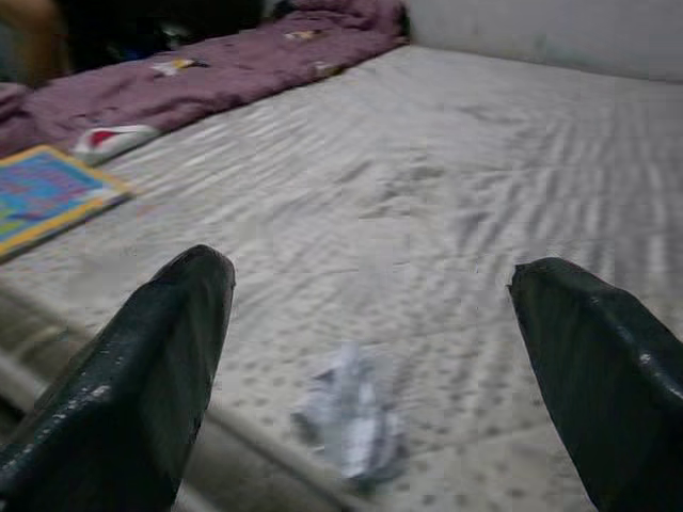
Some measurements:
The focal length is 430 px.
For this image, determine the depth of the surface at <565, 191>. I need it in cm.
60.0 centimetres

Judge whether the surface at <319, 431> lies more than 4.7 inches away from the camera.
Yes

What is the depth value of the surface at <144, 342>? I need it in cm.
6.1 centimetres

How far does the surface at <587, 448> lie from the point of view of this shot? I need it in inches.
2.9 inches

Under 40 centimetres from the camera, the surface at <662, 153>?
No

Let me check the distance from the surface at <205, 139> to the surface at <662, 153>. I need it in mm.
765 millimetres

